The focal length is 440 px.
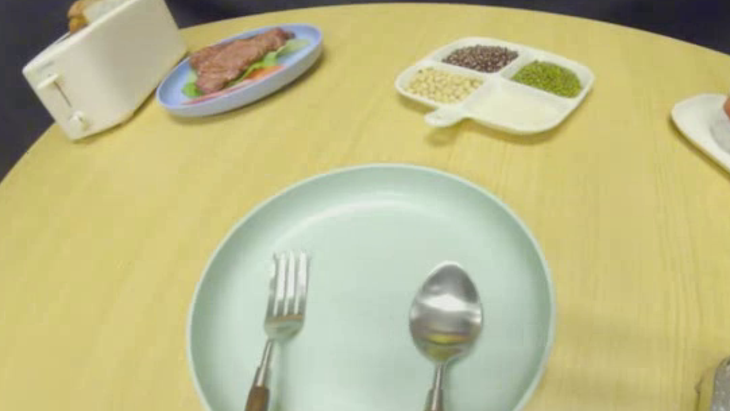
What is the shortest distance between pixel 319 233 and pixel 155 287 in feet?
0.46

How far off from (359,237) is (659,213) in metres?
0.22

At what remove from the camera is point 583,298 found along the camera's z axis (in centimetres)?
23.2

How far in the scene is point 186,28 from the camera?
2.618ft

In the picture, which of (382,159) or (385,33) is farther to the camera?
(385,33)

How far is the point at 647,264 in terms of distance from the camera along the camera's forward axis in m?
0.24

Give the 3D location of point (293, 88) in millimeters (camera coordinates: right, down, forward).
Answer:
(-84, -154, 472)

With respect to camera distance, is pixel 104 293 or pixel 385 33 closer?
pixel 104 293

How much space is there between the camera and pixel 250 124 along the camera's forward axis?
1.417 ft

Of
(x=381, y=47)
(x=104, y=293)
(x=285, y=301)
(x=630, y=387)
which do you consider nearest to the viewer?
(x=630, y=387)

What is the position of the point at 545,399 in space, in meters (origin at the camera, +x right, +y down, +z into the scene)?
(0.094, 0.115, 0.192)

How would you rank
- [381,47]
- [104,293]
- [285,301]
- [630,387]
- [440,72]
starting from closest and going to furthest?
[630,387], [285,301], [104,293], [440,72], [381,47]

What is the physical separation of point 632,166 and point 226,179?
341mm

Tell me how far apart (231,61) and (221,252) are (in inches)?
13.16

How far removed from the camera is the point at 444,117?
13.82 inches

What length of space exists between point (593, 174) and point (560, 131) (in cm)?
6.4

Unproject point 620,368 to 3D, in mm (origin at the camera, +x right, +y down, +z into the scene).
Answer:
(141, 100, 195)

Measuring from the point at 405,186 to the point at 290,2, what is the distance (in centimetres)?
70.7

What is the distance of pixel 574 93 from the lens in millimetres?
372

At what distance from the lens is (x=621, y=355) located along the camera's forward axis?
200 millimetres

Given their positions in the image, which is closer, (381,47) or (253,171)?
(253,171)

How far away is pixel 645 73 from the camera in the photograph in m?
0.42

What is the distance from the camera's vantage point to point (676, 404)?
0.17 m
